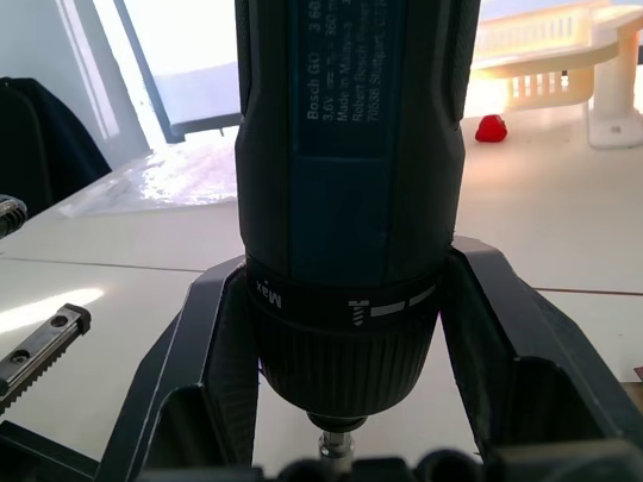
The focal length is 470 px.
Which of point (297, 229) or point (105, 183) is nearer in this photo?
point (297, 229)

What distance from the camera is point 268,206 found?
72 millimetres

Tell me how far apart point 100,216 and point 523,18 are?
57.7 centimetres

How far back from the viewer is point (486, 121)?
50.4cm

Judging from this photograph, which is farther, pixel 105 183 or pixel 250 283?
pixel 105 183

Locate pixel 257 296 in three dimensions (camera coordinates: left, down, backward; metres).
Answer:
(0.011, 0.010, -0.082)

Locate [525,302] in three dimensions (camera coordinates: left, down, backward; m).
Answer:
(-0.030, 0.009, -0.070)

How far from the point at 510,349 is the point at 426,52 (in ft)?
0.14

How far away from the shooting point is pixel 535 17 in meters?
0.52

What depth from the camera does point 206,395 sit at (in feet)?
0.20

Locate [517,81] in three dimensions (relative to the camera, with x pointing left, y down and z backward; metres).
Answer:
(-0.171, -0.140, -0.408)

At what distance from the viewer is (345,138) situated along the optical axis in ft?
0.21

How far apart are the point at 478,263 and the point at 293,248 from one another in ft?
0.10

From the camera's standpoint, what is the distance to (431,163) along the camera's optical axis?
0.07 m

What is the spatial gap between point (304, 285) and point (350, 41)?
3.7 cm

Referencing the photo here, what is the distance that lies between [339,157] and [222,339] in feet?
0.11

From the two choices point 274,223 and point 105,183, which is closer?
point 274,223

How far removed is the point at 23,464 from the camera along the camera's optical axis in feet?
0.47

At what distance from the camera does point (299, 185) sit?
68 mm

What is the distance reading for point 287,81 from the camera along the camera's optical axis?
6.3 centimetres
